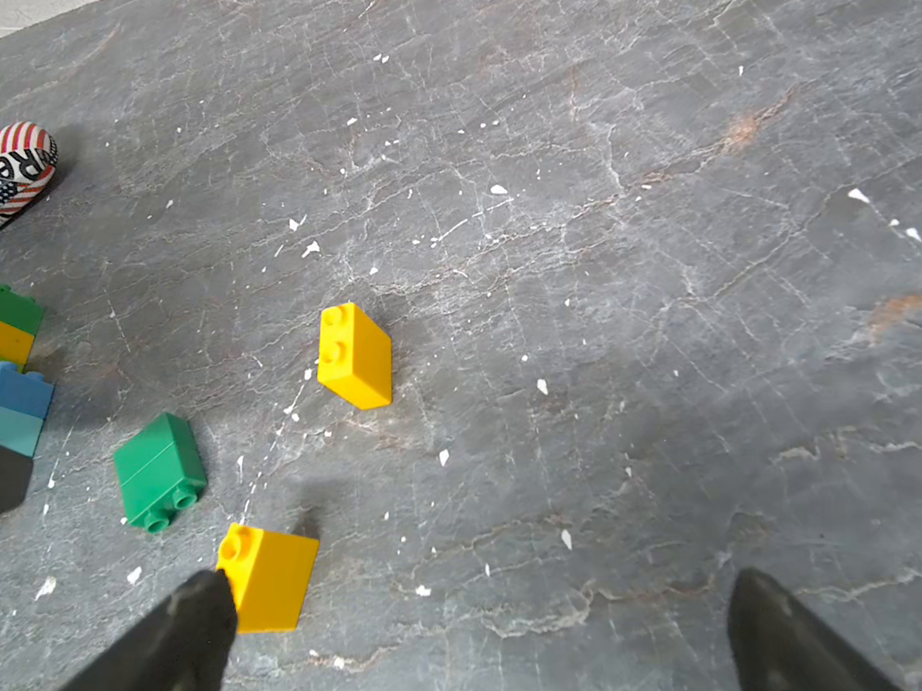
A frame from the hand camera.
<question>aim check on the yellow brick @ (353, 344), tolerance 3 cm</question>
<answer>No</answer>
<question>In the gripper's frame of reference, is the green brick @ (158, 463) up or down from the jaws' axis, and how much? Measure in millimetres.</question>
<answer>The up/down move of the end effector in its own frame that lines it up with the green brick @ (158, 463) is 92 mm down.</answer>
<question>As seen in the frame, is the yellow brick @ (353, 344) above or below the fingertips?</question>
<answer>The yellow brick @ (353, 344) appears above the fingertips in the frame.</answer>
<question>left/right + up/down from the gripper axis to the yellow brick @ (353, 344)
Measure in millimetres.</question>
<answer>The in-plane displacement from the gripper axis to the yellow brick @ (353, 344) amounts to 57 mm to the left and 30 mm down.</answer>
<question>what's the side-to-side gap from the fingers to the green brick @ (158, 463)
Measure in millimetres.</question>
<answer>Measured sideways from the fingers, the position of the green brick @ (158, 463) is 156 mm to the left.</answer>
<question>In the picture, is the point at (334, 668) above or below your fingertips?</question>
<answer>The point at (334, 668) appears below the fingertips in the picture.</answer>
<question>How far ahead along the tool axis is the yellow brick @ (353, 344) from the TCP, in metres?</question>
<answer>Depth-wise, along the approach, the yellow brick @ (353, 344) lies in front of the fingers by 0.127 m.</answer>
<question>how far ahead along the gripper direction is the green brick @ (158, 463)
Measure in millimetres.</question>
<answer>The forward distance from the fingertips along the gripper's pointing direction to the green brick @ (158, 463) is 127 mm.</answer>
